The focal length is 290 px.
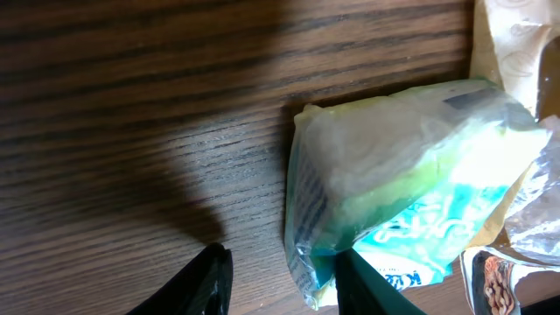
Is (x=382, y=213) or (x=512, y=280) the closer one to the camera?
(x=382, y=213)

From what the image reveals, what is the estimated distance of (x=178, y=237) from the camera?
3.57 inches

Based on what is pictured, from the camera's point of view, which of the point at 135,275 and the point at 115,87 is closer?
the point at 115,87

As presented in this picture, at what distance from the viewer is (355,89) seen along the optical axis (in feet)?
0.232

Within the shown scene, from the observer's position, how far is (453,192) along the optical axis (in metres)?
0.069

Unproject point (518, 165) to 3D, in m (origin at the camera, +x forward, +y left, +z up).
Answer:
(0.066, -0.056, -0.002)

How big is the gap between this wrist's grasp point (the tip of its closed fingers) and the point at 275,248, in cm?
1.3

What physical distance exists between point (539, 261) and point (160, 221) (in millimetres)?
127

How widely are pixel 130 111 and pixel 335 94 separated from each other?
0.047 meters

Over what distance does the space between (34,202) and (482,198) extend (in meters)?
0.111

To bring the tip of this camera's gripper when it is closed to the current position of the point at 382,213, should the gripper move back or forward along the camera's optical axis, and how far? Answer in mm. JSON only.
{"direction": "back", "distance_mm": 32}

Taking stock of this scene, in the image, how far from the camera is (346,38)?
0.062m

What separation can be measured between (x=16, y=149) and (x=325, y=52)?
7.0cm

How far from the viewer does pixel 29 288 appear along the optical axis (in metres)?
0.089

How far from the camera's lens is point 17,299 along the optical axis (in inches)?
3.59

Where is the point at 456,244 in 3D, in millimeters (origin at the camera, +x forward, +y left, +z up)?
(84, -52, -26)

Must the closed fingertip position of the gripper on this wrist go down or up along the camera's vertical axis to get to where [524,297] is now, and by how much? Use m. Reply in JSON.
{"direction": "down", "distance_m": 0.096}

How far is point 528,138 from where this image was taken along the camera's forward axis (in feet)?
0.201

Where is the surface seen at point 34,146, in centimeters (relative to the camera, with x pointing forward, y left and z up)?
(6.0, 5.3, 0.3)

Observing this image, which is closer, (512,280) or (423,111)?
(423,111)

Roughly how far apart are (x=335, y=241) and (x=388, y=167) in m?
0.022

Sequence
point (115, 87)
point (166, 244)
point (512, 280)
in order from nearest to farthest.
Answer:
point (115, 87) → point (166, 244) → point (512, 280)

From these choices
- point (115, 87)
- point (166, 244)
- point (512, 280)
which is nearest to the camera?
point (115, 87)

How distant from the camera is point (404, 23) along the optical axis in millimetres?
62

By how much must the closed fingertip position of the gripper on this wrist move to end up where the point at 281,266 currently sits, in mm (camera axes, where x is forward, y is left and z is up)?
(23, -1, -11)

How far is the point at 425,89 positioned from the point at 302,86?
0.103 ft

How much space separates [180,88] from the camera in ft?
0.198
